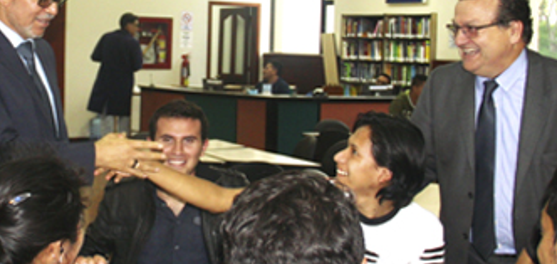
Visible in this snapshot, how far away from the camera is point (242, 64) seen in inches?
592

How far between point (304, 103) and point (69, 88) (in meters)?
4.93

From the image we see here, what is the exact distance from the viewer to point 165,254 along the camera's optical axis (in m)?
2.94

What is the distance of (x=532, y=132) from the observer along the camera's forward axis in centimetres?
280

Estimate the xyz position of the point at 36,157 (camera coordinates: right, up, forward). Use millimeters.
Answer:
(-502, -52, 1831)

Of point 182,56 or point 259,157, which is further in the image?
point 182,56

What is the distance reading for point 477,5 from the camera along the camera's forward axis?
283 centimetres

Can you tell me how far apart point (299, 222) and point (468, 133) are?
170 cm

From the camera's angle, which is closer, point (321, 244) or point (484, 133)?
point (321, 244)

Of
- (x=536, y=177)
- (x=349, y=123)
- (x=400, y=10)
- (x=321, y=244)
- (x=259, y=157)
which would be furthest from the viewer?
(x=400, y=10)

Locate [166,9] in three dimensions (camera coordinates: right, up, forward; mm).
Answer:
(-1832, 2007, 14629)

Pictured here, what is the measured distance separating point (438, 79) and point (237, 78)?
1185 centimetres

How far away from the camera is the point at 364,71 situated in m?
14.1

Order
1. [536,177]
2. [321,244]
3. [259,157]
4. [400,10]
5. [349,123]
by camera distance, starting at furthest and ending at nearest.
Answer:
[400,10] → [349,123] → [259,157] → [536,177] → [321,244]

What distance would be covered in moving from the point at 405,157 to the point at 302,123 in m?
7.78

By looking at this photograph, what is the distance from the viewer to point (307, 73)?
43.3ft

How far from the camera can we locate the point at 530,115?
9.20 ft

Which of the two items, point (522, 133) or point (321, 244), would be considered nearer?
point (321, 244)

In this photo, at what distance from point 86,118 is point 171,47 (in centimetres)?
193

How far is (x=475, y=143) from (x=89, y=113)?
1154cm

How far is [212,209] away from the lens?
2.78m

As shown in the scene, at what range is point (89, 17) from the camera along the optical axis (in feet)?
45.5

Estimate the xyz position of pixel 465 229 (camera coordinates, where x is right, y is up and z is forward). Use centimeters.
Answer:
(59, -31, 285)
